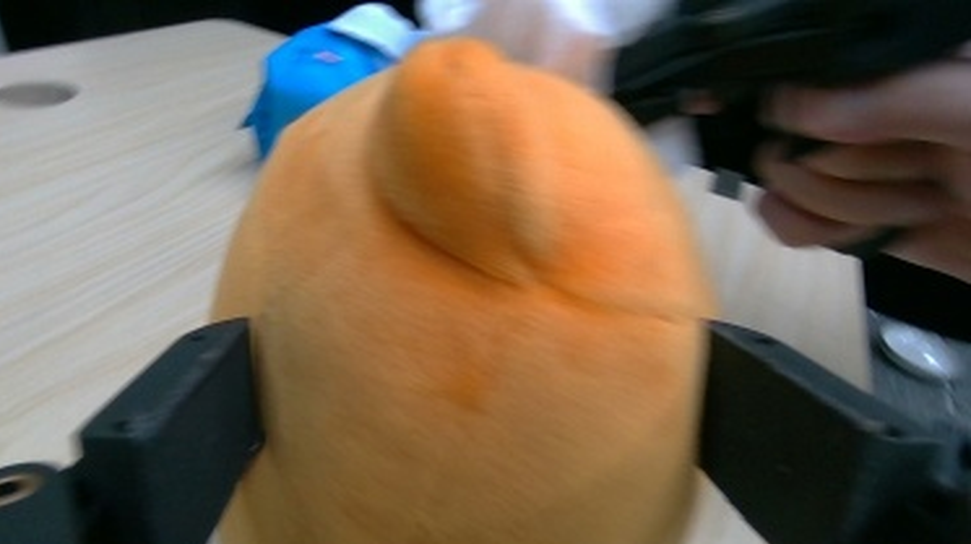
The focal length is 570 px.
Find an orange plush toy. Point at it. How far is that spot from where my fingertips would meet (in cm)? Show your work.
Where the fingertips would meet: pixel (467, 350), depth ≈ 11.4 cm
Orange plush toy: pixel (467, 365), depth ≈ 7.6 cm
Forward = object depth - fingertip depth = 7.6 - 11.4 = -3.8 cm
Right of the fingertips ≈ -0.3 cm
Down from the fingertips ≈ 0.0 cm
Distance = √(forward² + right² + down²) = √((-3.8)² + (-0.3)² + 0.0²) = 3.8 cm
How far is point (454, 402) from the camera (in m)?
0.076
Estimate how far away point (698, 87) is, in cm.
14.0
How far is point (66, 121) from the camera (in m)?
0.359
